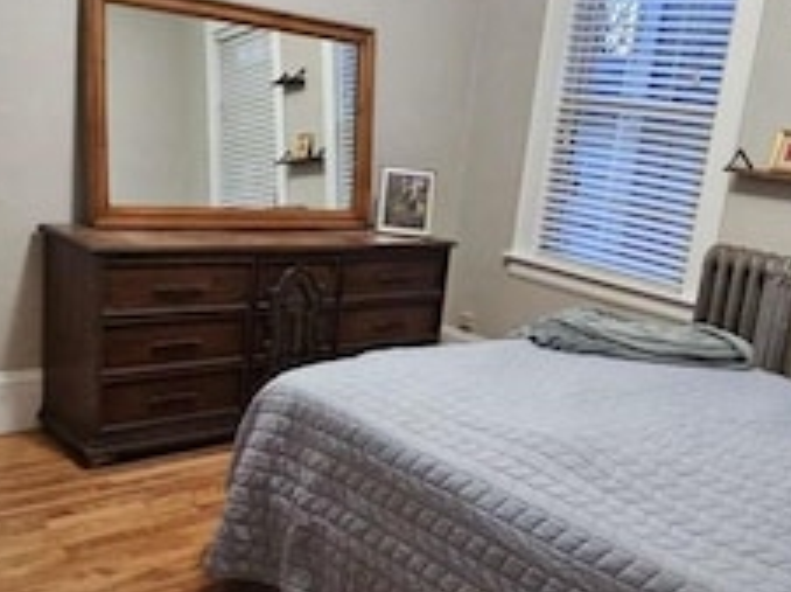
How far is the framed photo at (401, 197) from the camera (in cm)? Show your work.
Edges: (405, 168), (405, 235)
True span ≈ 28.7 cm
Apparent span = 235 - 168 = 67 px
Focal length ≈ 880 px
Depth = focal length × true span / apparent span = 880 × 28.7 / 67 = 377.0 cm
